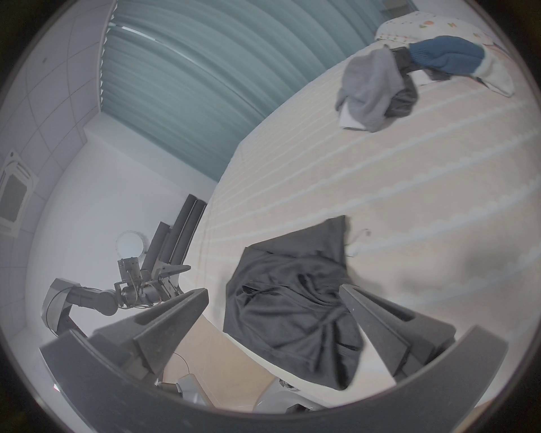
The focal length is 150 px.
Query: Tell which is farther away: the point at (261, 89) or the point at (298, 310).
[A] the point at (261, 89) [B] the point at (298, 310)
Result: A
Query: Depth to the point at (152, 296), please.
[A] 0.17m [B] 0.11m [C] 0.07m [D] 0.27m
Result: D
Query: Q: distance between the point at (218, 166) and the point at (138, 198)?
[A] 1.46m [B] 2.72m
Result: A
Query: So which is further, the point at (218, 166) or the point at (214, 107)?
[A] the point at (218, 166) [B] the point at (214, 107)
Result: A
Query: Next: the point at (278, 174) or the point at (138, 198), which is closer to the camera?
[A] the point at (138, 198) [B] the point at (278, 174)
Result: B
Query: Compute the norm of the vector from the point at (214, 107) to the point at (261, 89).
[A] 0.21m [B] 0.99m [C] 0.59m [D] 0.35m
Result: C
